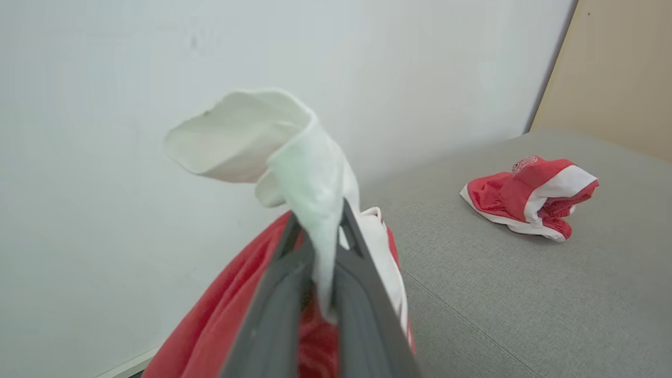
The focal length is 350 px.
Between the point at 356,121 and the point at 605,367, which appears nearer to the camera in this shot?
the point at 605,367

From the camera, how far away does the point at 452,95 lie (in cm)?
97.1

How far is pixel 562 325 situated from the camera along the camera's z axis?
1.471 ft

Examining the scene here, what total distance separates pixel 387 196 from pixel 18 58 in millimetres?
572

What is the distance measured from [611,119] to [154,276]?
62.36 inches

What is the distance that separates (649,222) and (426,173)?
438mm

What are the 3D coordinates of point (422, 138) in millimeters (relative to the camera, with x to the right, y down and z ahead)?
(234, -135, 958)

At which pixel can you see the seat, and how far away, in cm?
[541, 302], 47.6 cm

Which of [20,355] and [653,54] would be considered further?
[653,54]

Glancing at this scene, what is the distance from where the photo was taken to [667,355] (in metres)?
0.432

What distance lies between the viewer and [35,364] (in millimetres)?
457

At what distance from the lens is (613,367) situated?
0.408 metres

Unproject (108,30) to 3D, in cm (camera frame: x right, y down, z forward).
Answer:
(-25.8, -18.1, 37.4)

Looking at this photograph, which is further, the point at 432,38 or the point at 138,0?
the point at 432,38

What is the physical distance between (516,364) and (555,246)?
0.753 ft

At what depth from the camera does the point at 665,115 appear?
1.208 metres

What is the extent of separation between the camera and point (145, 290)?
0.548 meters

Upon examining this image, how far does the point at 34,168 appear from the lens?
1.220 ft
